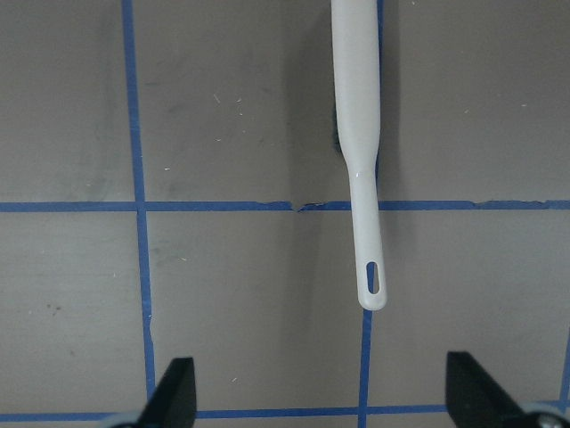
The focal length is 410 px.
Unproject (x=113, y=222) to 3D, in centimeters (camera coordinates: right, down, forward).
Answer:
(-17.6, 0.7, 42.1)

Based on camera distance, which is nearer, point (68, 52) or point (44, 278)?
point (68, 52)

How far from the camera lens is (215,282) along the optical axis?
0.438 metres

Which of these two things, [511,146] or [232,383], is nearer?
[511,146]

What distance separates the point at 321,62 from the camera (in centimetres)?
40.1

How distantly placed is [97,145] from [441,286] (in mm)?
386

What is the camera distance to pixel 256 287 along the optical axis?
44.1 centimetres

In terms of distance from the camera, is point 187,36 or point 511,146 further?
point 511,146

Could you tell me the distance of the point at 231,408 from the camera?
1.531ft

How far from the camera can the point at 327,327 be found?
45.3cm

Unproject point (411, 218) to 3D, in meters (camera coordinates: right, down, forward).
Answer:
(0.131, 0.003, 0.434)

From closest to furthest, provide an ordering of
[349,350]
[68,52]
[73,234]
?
[68,52] < [73,234] < [349,350]

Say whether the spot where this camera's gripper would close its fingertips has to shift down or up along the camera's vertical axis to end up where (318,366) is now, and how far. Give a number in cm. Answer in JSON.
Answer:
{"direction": "down", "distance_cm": 11.1}

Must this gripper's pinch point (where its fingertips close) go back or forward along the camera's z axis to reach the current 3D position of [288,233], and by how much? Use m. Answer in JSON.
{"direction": "forward", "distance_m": 0.271}

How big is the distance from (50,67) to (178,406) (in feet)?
1.260

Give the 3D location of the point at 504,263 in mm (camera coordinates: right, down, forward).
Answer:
(237, 52, 448)

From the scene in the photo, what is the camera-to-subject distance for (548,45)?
0.406m

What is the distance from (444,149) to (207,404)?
0.378m

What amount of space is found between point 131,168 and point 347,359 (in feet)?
1.012

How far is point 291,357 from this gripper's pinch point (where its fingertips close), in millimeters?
314

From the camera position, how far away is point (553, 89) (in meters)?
0.415

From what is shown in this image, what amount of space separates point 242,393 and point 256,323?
0.281 feet

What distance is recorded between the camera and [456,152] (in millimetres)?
423

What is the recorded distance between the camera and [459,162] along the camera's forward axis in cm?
42.5

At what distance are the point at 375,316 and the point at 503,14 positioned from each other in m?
0.330

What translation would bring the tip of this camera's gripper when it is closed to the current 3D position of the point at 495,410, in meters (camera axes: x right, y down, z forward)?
(0.044, -0.005, -0.050)

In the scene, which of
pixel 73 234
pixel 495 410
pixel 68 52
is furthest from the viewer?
pixel 73 234
